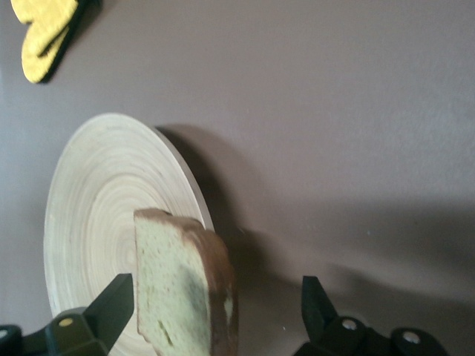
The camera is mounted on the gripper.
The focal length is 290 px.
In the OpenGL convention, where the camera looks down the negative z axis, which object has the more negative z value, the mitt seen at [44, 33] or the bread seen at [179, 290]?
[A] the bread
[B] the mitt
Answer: B
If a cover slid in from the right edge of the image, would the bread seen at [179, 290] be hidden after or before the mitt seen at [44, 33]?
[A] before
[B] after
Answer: A
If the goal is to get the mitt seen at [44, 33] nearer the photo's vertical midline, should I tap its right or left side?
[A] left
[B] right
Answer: A
